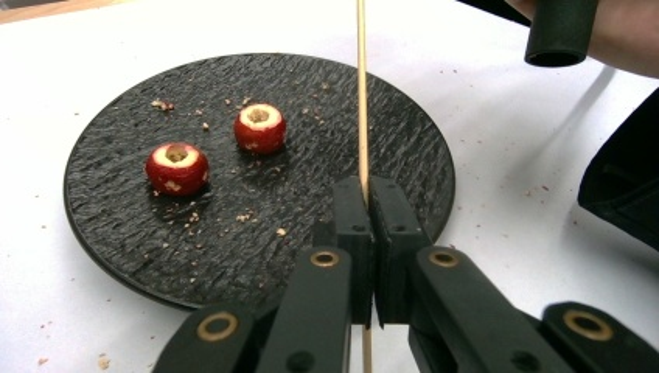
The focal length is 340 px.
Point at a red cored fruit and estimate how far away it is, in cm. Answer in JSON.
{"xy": [177, 162], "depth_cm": 16.7}
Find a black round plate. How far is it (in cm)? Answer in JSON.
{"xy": [195, 249], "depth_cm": 15.0}
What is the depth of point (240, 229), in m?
0.165
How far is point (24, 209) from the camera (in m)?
0.173
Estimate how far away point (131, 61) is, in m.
0.280
